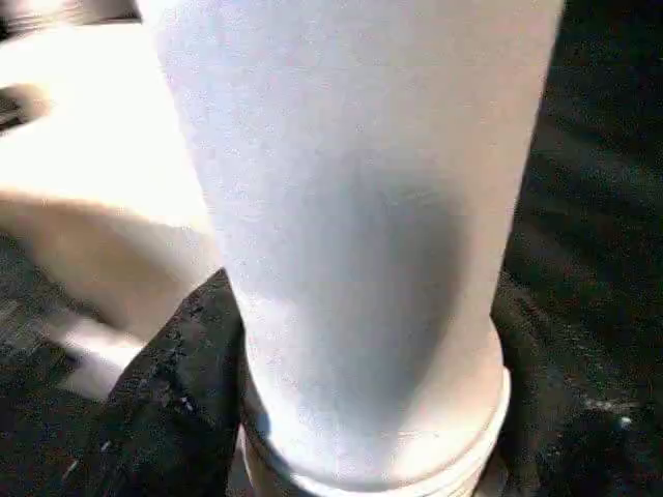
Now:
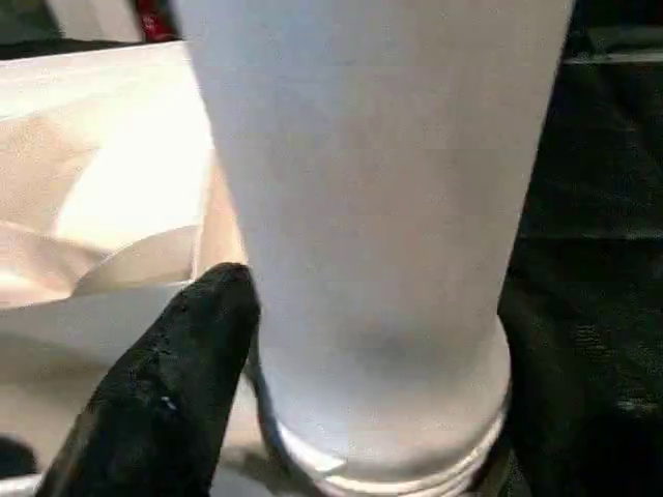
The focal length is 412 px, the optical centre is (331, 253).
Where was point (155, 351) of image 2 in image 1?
on the gripper
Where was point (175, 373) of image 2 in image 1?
on the gripper
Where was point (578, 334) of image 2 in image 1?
on the gripper
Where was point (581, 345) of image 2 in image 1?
on the gripper
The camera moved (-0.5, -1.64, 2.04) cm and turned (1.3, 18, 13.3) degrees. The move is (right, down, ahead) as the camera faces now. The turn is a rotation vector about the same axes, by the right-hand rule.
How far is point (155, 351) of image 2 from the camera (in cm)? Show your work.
In image 1: it moves with the camera, so can't triangulate
Depth by eye ≈ 7.7 cm
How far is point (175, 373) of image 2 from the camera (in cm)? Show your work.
In image 1: it moves with the camera, so can't triangulate
Depth by eye ≈ 7.5 cm
